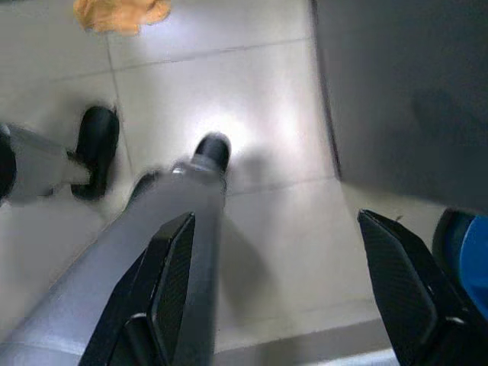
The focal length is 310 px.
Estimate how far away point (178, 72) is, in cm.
60.8
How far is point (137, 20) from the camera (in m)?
0.590
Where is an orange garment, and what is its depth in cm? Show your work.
Location: (102, 15)
Edges: (76, 17), (165, 17)
Span in the image = 165 - 76 = 89 px
Actual span ≈ 16.1 cm
Depth = focal length · actual span / span in the image = 310 · 16.1 / 89 = 56.1 cm
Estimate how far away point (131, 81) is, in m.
0.609
